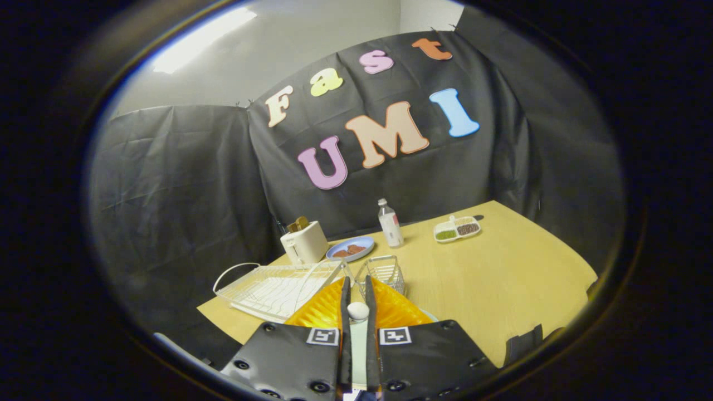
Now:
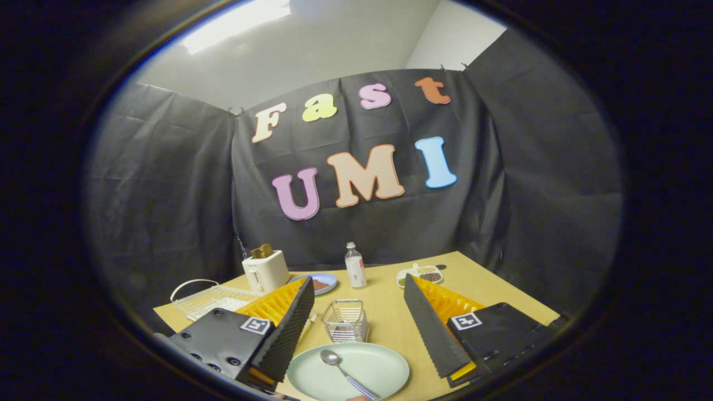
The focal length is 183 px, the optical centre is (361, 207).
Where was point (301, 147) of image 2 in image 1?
[317, 120]
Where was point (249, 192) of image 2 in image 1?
[277, 172]
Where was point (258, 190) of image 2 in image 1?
[285, 169]
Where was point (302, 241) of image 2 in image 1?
[337, 209]
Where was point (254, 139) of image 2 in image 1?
[270, 124]
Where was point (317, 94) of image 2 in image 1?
[320, 71]
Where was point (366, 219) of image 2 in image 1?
[396, 177]
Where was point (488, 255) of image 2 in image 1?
[526, 203]
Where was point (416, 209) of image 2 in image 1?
[444, 160]
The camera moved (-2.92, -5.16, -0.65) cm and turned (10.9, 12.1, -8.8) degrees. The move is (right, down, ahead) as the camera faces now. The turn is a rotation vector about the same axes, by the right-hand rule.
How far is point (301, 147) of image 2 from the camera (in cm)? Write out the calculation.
Match in image 1: (317, 120)
Lens distortion: too large to triangulate
Depth ~ 101.5 cm
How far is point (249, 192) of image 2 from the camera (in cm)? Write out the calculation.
Match in image 1: (277, 172)
Lens distortion: too large to triangulate
Depth ~ 104.9 cm
